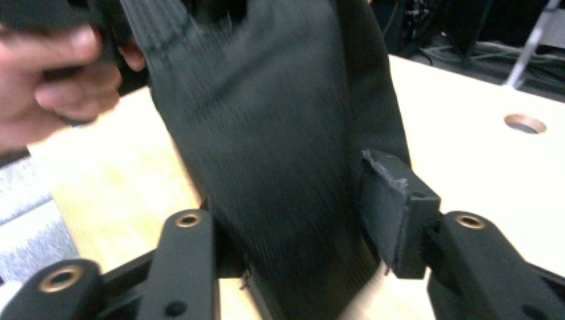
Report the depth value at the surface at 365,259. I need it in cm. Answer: 11.0
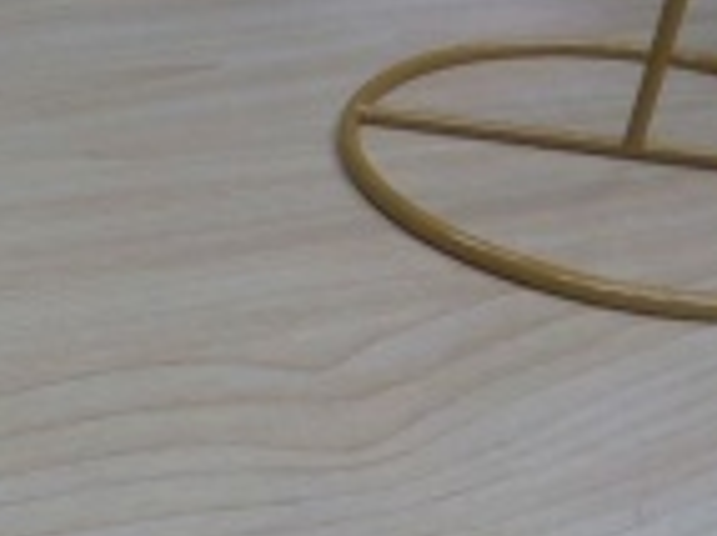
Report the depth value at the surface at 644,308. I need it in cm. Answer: 25.3
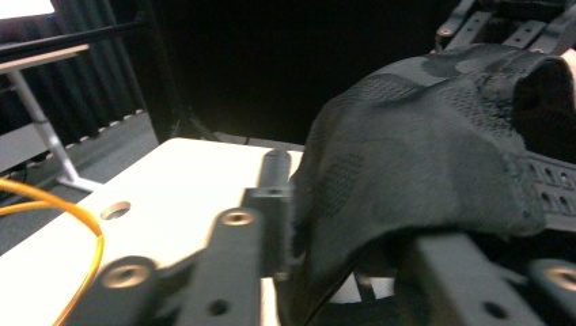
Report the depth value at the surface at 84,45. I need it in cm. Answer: 113.0
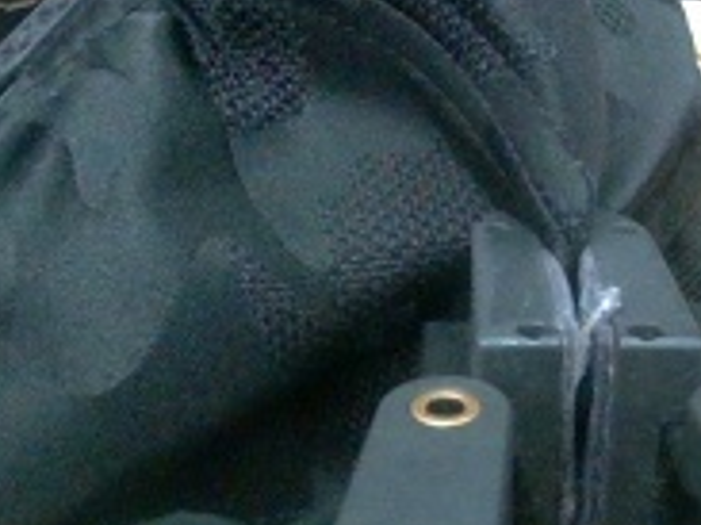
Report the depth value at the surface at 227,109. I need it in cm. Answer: 11.5
